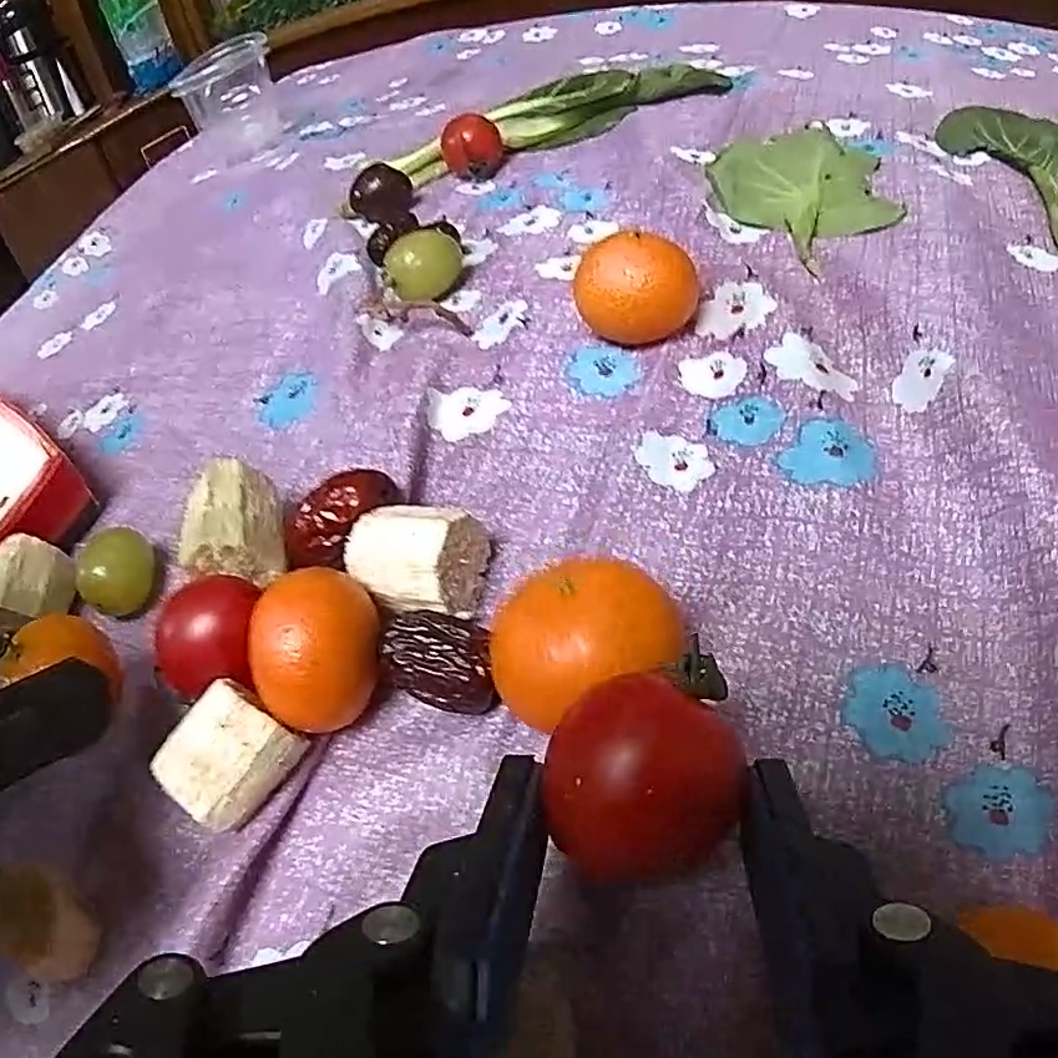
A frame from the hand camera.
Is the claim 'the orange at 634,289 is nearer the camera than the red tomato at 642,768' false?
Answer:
yes
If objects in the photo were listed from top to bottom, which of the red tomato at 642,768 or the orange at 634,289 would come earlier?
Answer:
the orange
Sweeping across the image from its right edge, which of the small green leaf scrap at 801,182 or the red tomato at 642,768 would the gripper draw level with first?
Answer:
the small green leaf scrap
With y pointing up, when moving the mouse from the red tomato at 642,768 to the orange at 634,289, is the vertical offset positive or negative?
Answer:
positive
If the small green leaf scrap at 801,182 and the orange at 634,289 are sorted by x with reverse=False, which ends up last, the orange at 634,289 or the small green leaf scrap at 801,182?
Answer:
the small green leaf scrap
